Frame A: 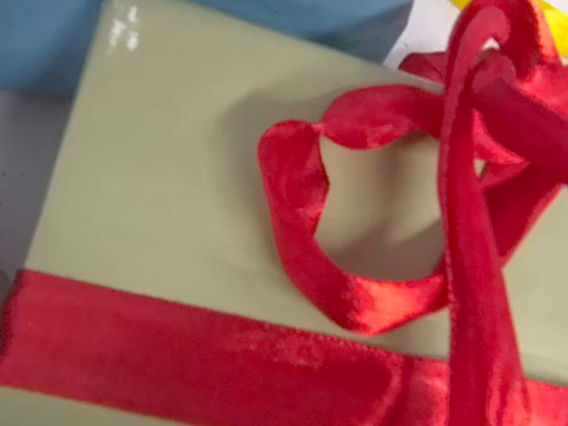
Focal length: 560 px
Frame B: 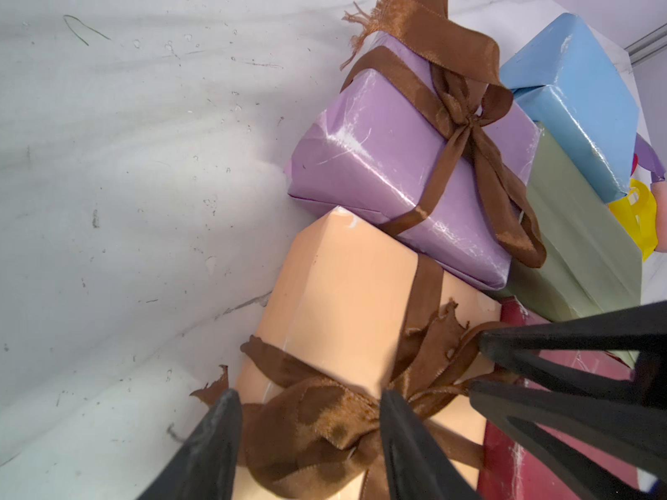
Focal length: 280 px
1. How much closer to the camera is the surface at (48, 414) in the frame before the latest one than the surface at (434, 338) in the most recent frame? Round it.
2 in
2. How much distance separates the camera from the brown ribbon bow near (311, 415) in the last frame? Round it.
4 in
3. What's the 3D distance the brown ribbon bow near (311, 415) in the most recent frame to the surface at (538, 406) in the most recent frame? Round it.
3 in
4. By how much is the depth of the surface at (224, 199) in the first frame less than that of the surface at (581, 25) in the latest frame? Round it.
7 in
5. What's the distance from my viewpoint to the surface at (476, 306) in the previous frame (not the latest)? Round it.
4 in
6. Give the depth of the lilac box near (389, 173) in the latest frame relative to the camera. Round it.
6 in
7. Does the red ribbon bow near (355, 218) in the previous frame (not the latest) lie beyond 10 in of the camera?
nope
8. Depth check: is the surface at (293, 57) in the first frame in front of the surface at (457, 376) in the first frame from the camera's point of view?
nope
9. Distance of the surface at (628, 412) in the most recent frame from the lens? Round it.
4 in
